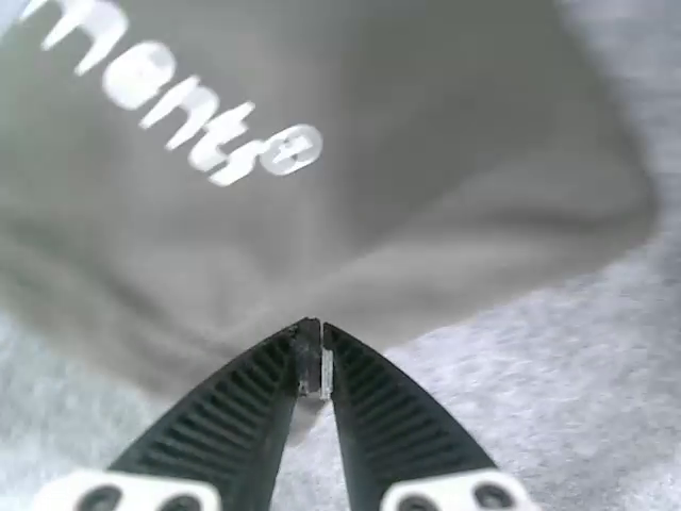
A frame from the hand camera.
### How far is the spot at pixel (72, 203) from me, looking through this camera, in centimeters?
~16.5 cm

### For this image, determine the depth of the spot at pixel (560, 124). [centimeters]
~15.4 cm

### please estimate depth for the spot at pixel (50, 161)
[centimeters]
~15.8 cm

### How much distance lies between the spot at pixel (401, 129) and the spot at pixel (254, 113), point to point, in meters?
~0.047 m

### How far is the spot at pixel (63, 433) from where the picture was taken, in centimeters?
~21.7 cm

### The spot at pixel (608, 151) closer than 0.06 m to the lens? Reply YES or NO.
NO

